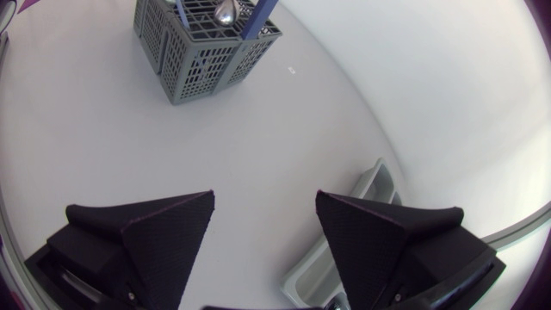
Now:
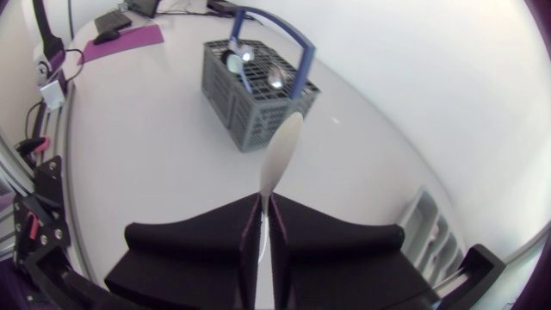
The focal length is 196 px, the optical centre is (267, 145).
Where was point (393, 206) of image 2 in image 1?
[347, 177]
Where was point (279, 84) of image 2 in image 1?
[229, 19]
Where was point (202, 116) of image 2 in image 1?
[130, 59]
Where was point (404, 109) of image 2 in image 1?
[367, 73]
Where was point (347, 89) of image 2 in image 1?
[307, 40]
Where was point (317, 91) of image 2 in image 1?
[277, 33]
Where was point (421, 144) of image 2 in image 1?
[379, 112]
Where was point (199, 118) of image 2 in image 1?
[126, 62]
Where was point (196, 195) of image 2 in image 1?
[116, 165]
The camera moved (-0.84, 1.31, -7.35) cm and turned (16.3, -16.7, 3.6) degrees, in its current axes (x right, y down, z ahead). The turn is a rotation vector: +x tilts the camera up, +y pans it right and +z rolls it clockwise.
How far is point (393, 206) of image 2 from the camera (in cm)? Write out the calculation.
Match in image 1: (347, 177)
Lens distortion: too large to triangulate
Depth ≈ 36.8 cm
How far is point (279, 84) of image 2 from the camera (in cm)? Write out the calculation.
Match in image 1: (229, 19)
Lens distortion: too large to triangulate
Depth ≈ 28.9 cm
